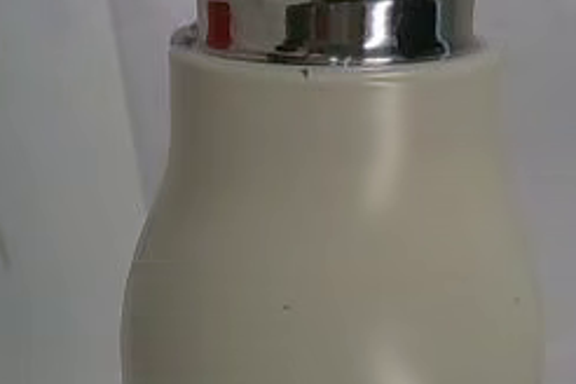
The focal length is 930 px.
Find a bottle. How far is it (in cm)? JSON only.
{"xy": [333, 340], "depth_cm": 12.6}
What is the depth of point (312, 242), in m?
0.124
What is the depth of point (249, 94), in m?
0.123
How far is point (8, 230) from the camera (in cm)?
37.0
